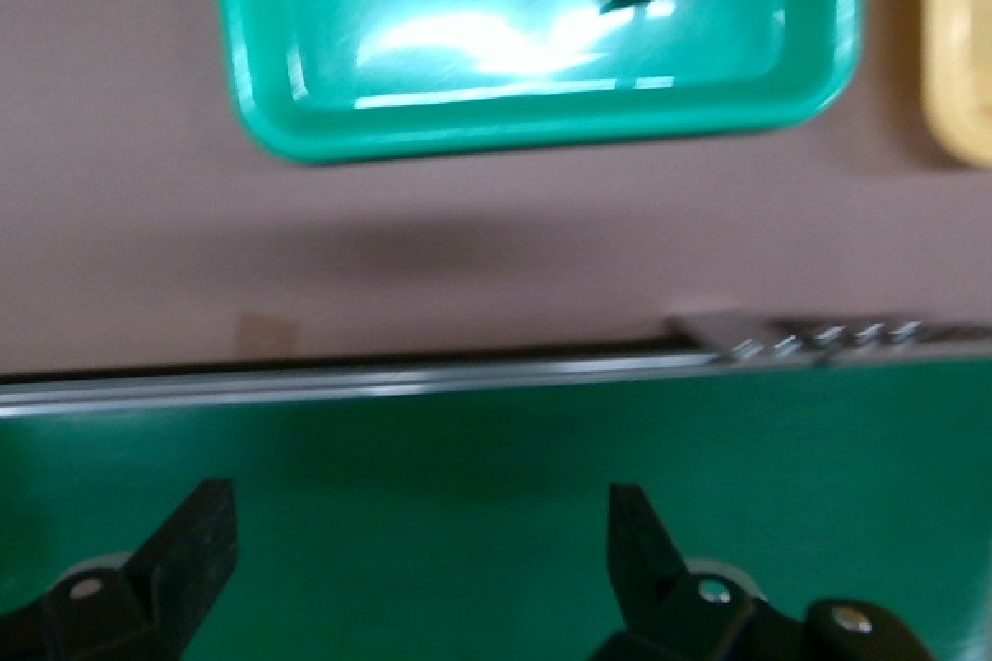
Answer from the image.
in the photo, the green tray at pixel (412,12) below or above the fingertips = Above.
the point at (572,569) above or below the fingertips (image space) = Below.
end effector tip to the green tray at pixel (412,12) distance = 20.3 centimetres.
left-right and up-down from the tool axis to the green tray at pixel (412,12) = Left: 1.3 centimetres / up: 15.7 centimetres.
